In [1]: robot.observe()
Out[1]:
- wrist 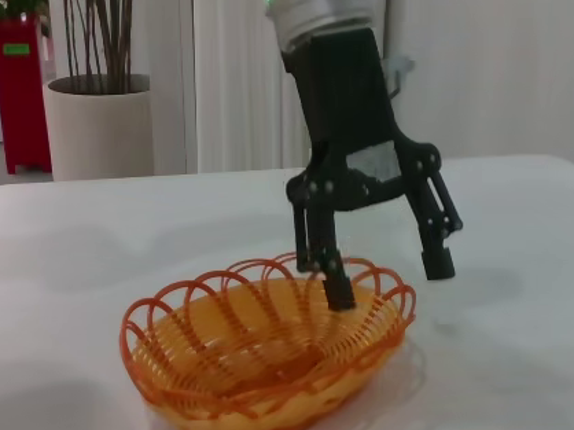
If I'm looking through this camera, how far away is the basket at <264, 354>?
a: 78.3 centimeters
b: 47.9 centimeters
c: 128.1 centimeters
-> b
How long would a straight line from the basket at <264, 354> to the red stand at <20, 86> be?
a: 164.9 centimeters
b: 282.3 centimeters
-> b
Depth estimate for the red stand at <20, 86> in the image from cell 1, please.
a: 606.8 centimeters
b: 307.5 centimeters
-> b
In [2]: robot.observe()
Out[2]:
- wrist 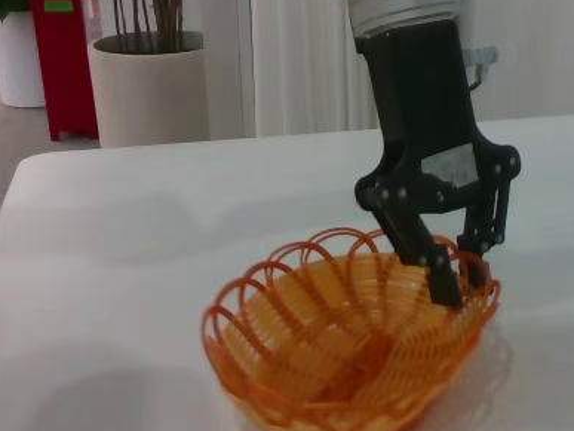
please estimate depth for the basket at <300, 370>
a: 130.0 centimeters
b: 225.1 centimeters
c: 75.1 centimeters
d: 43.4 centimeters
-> d
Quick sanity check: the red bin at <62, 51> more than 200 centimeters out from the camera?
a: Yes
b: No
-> a
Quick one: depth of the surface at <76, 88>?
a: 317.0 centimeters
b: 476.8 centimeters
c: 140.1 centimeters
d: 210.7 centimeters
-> a
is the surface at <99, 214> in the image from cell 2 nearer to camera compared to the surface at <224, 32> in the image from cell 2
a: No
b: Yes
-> b
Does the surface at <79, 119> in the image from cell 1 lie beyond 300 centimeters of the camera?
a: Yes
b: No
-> b
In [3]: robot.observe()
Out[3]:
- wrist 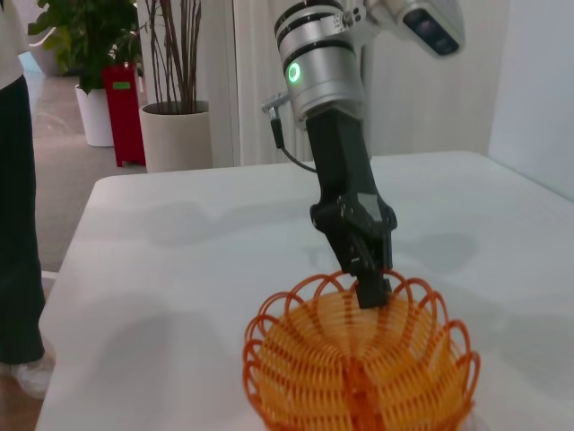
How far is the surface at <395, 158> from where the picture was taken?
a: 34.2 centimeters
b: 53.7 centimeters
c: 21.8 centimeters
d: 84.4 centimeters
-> d
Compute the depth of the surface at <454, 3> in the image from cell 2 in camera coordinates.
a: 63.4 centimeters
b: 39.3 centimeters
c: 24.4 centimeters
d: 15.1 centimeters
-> b
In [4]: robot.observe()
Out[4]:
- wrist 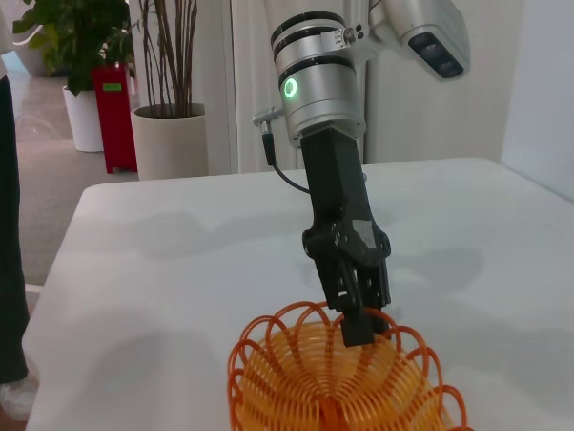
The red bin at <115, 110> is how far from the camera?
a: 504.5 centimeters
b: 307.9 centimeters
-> b
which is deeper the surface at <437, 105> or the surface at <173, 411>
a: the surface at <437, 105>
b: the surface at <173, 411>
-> a
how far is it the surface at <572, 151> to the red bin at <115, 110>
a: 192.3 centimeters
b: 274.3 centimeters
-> b
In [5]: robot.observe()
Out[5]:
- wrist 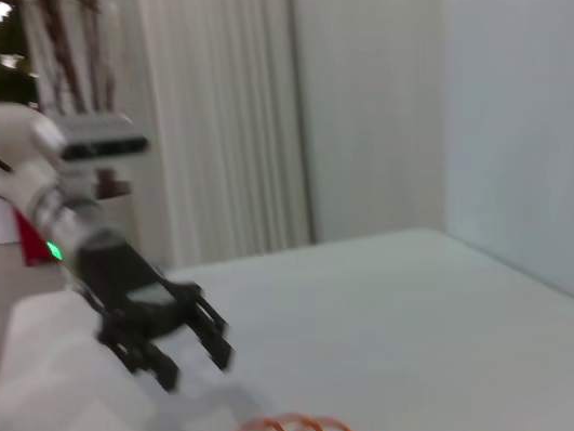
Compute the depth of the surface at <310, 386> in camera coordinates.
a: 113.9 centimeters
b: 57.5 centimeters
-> b
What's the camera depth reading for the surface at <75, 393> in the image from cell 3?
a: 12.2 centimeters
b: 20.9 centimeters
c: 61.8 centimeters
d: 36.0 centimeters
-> d
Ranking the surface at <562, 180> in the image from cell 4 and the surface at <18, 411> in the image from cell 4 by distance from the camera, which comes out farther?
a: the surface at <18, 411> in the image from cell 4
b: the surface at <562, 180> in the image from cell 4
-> a
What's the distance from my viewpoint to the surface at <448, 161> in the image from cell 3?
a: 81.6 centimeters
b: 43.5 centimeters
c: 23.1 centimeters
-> a
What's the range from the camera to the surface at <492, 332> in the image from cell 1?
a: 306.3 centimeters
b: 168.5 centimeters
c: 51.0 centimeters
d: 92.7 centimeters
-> c
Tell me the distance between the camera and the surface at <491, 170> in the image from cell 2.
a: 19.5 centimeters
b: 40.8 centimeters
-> b
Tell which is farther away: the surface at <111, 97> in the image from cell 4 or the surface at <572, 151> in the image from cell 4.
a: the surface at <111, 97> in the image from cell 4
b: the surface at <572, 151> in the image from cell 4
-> a
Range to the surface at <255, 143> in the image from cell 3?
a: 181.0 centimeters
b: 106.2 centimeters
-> a
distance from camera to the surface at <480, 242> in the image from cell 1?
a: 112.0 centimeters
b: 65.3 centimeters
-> b
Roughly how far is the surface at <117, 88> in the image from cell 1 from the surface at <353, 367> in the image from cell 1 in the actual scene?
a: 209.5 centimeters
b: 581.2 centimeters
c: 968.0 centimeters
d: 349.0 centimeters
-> a
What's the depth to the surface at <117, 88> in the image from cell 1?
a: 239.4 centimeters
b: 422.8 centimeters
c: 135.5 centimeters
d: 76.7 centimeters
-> a
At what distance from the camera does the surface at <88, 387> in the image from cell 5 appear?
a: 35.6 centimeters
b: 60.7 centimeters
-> b
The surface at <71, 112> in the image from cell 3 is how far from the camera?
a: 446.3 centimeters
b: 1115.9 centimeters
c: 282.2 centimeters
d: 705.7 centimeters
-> a
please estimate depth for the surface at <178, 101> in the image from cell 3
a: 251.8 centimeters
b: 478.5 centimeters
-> a
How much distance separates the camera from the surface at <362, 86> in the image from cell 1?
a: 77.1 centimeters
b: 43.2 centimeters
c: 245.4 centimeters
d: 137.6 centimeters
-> b
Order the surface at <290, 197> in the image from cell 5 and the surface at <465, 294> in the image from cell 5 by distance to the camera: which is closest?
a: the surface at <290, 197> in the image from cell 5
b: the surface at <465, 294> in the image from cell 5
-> b
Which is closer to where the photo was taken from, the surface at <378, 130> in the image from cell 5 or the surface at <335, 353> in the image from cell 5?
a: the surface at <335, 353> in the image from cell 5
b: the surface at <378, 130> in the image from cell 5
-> a
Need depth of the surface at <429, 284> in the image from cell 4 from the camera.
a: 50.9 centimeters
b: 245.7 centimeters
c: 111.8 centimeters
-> a
